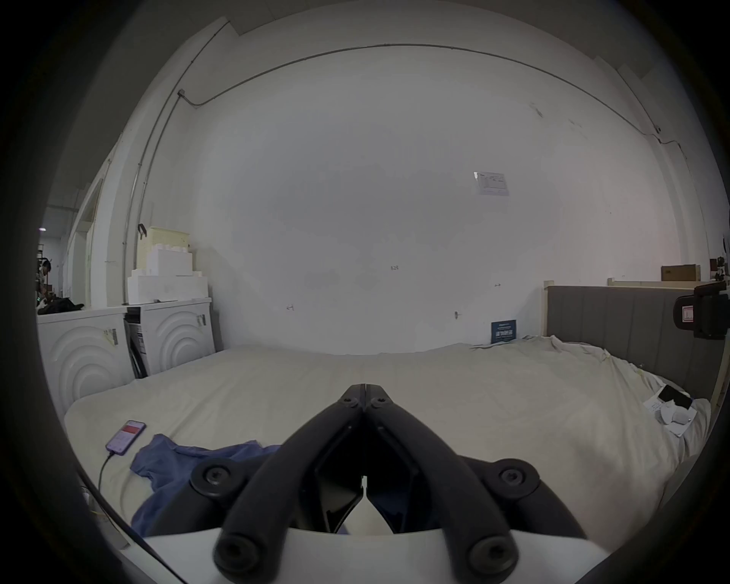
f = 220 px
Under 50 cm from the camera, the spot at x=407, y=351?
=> No.
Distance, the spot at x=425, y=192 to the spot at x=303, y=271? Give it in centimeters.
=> About 87.0 cm.
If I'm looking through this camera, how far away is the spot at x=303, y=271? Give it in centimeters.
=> About 126.1 cm.
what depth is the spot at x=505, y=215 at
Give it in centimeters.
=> About 109.6 cm.
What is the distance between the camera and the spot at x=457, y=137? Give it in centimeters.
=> About 110.2 cm.
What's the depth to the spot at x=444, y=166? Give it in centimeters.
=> About 112.8 cm.
